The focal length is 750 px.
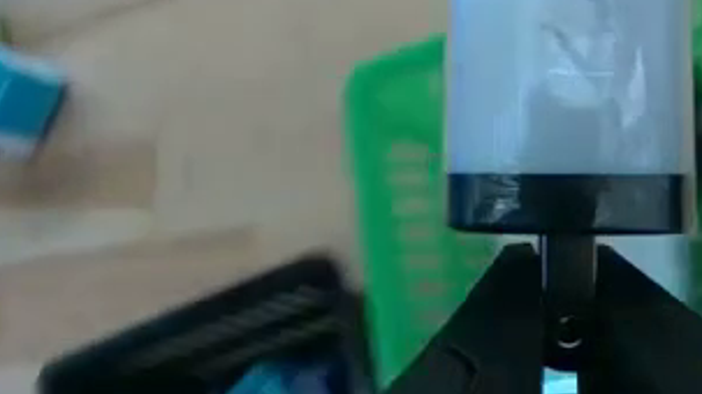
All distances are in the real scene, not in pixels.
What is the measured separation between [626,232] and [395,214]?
0.11m

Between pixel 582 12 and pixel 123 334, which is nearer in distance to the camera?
pixel 582 12

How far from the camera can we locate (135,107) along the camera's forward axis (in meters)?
0.32

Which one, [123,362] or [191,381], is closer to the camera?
[123,362]

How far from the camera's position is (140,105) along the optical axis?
0.32 metres

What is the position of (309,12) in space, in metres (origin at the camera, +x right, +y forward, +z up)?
(-0.014, 0.276, 0.066)

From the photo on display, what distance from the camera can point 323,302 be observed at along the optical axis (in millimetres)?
199

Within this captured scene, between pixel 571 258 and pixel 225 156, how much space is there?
0.702ft

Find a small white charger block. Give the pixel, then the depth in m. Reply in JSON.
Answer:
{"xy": [571, 77], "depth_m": 0.084}

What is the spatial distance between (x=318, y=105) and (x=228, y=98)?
42mm

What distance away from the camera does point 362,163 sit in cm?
18.6

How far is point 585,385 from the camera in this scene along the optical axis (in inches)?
3.54

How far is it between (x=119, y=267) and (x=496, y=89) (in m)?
0.25

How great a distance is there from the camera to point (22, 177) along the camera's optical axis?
14.07 inches

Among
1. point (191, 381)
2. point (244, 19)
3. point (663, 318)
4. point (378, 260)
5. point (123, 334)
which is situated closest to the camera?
point (663, 318)

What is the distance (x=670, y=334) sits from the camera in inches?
2.84

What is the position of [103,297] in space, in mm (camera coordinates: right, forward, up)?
(-93, 318, -38)

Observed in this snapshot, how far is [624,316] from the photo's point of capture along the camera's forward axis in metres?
0.08
